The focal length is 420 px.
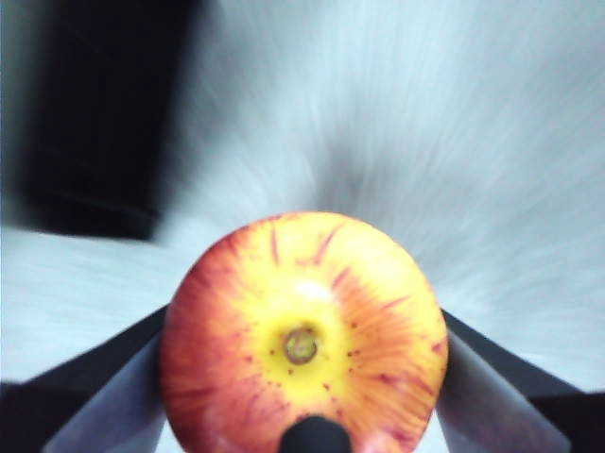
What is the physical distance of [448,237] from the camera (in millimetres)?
185

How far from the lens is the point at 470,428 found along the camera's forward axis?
3.93 inches

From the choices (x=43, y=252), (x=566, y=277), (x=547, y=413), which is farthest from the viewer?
(x=43, y=252)

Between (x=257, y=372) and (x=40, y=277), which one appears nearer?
(x=257, y=372)

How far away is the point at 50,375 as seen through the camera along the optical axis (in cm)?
8.3

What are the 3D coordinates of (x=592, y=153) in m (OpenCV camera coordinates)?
(0.117, -0.030, 0.178)

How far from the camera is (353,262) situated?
0.088m

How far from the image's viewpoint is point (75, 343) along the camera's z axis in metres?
0.206

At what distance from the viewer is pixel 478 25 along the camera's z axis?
0.184 meters

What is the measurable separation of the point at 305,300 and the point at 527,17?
0.555ft

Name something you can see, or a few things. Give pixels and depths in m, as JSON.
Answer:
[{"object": "apple", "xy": [302, 335], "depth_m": 0.083}]

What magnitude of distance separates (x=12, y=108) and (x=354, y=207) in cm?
12.8

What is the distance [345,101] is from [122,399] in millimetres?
148

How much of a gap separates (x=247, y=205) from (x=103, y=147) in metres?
0.069

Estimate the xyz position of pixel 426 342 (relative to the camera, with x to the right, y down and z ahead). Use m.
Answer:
(0.024, 0.024, 0.086)

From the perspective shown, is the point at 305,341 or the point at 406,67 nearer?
the point at 305,341

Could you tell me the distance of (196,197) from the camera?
20.0cm

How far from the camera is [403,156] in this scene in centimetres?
18.8
